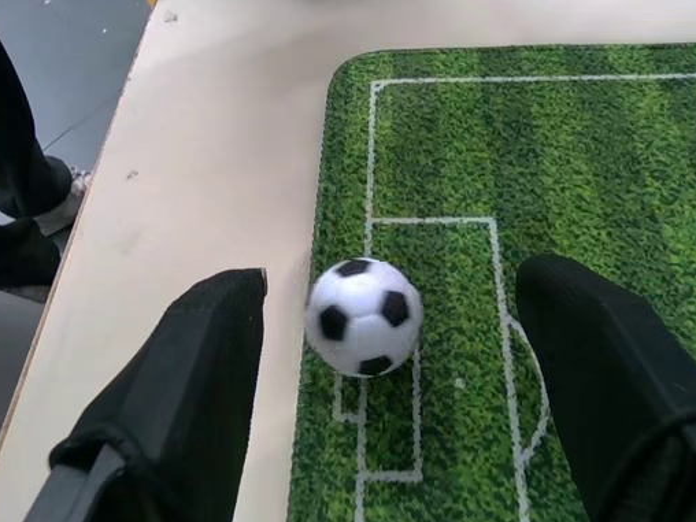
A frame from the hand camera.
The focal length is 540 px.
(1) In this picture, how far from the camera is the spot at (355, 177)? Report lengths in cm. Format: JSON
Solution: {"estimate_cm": 14.3}
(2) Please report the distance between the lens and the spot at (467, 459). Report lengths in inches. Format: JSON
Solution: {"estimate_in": 4.2}
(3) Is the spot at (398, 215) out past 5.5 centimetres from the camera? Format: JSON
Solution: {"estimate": true}
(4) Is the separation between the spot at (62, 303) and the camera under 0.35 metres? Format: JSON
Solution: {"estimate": true}
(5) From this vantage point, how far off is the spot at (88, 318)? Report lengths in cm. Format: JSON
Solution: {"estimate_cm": 13.7}
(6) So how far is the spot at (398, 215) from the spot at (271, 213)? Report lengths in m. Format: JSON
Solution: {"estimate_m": 0.033}
